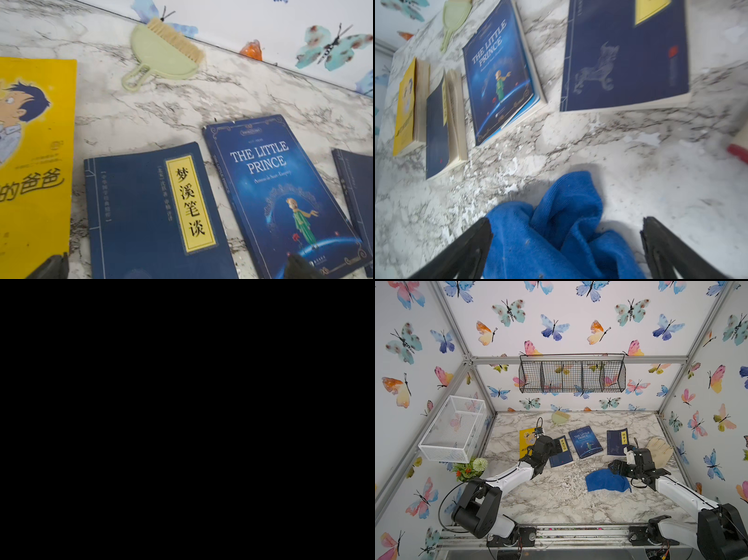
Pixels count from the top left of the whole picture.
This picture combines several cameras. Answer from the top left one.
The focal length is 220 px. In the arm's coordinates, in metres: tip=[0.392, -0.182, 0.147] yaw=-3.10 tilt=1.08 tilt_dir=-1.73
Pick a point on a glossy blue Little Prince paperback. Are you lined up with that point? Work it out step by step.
Glossy blue Little Prince paperback: at (282, 195)
Where the gripper would land if it went straight down: (121, 275)
Offset right in the image ≈ 0.195 m
Offset up in the image ≈ 0.083 m
Image right, in the arm's axes = (cos(yaw), sin(yaw)) = (cos(-3.10), sin(-3.10)) = (-0.999, -0.042)
Image up, in the arm's axes = (-sin(yaw), cos(yaw)) = (0.042, -0.999)
Move = offset right × image right + offset up × image up = 0.195 × (-0.999, -0.042) + 0.083 × (0.042, -0.999) = (-0.191, -0.091) m
Goal = tip + move = (0.392, -0.182) + (-0.191, -0.091) = (0.201, -0.273) m
Distance to move = √((-0.191)² + (-0.091)²) = 0.212 m
Lined up (within 0.02 m)? 0.212 ≥ 0.02, so no
